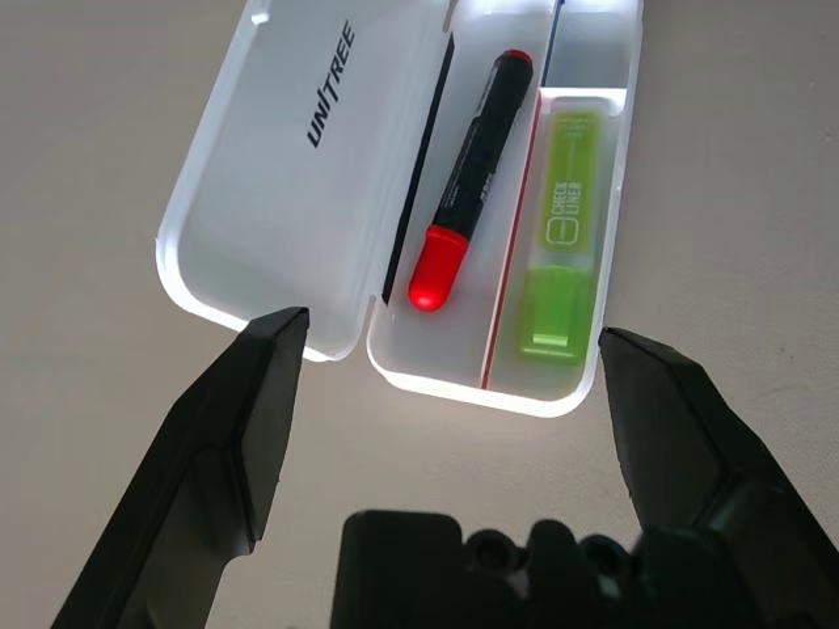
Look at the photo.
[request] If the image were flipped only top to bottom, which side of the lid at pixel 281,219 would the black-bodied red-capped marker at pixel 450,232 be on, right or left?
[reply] Right.
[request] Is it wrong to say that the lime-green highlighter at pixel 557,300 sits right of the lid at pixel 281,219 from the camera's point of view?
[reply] No.
